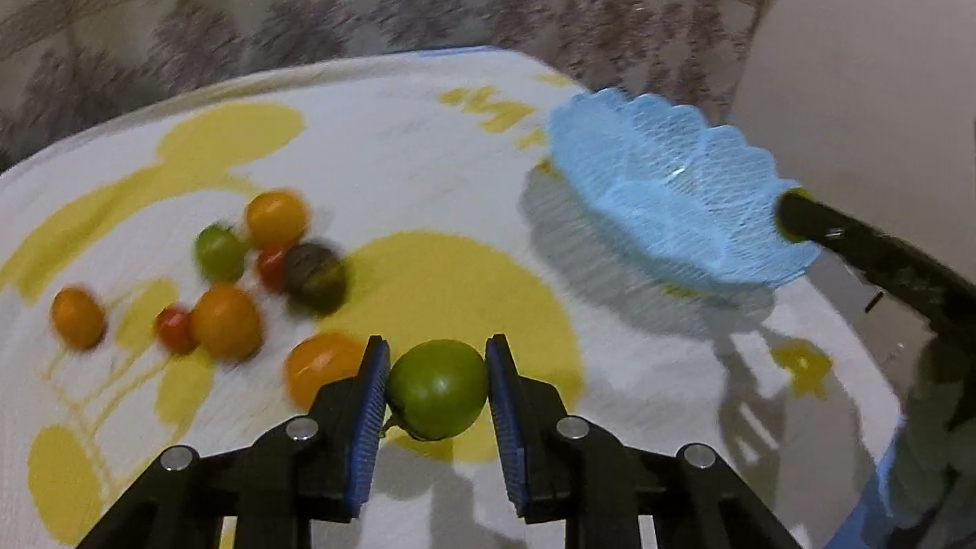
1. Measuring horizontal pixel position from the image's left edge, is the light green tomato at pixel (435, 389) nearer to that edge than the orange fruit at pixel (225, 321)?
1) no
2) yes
1
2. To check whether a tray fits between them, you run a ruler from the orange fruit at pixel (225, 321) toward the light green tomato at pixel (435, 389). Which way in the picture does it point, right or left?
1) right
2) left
1
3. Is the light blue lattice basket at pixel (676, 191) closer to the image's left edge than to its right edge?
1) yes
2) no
2
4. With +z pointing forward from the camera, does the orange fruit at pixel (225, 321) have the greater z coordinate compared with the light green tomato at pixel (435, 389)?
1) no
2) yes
2
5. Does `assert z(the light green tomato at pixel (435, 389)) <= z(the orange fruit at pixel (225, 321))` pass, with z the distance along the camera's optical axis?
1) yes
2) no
1
